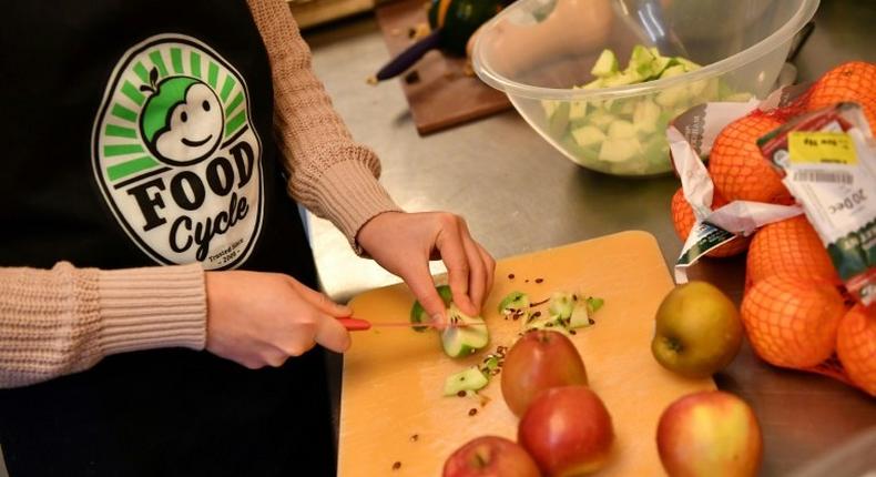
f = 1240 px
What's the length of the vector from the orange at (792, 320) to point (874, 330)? Approx. 5.8cm.
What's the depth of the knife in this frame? Approx. 108.6cm.
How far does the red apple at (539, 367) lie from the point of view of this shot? Approx. 97.0cm.
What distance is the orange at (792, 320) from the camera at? Approx. 91.0cm.
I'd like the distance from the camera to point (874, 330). Approx. 88.1cm.
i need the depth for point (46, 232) Approx. 103.3cm.
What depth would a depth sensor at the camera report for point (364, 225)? Approx. 116.5cm.
